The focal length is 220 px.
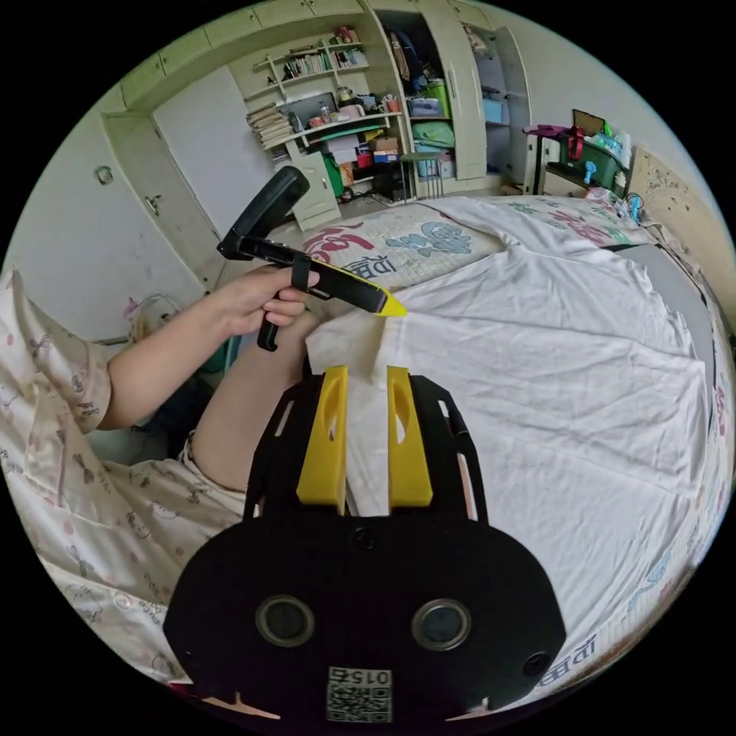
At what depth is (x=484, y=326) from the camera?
0.247 m

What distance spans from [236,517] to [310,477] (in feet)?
0.958

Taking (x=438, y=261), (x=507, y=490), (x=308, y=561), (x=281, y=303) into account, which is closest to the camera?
(x=308, y=561)

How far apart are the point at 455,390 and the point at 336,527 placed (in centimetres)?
19.3

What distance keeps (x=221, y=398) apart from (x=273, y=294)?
7.47 inches

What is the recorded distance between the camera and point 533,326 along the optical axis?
0.228 meters

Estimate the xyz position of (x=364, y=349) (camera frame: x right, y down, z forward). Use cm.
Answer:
(-0.6, -3.1, 26.5)

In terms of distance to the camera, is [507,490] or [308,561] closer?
[308,561]

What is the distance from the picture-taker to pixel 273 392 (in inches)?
10.87

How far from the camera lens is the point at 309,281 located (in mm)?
197

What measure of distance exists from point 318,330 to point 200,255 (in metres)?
2.503

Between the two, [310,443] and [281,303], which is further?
[281,303]

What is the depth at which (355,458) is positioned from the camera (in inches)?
7.78

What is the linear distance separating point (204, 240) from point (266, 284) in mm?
2724

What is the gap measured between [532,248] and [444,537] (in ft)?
1.623

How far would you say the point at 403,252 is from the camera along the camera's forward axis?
0.393m

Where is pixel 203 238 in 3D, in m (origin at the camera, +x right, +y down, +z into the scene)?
(-1.853, -1.519, 1.718)

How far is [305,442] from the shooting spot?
0.076 metres

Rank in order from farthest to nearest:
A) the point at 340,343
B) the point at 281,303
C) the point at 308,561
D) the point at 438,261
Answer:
the point at 438,261 → the point at 340,343 → the point at 281,303 → the point at 308,561

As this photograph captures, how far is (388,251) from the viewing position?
1.318 ft

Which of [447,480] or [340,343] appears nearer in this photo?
[447,480]

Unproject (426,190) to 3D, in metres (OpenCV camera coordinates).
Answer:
(0.587, -1.879, 1.700)

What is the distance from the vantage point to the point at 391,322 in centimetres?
27.6
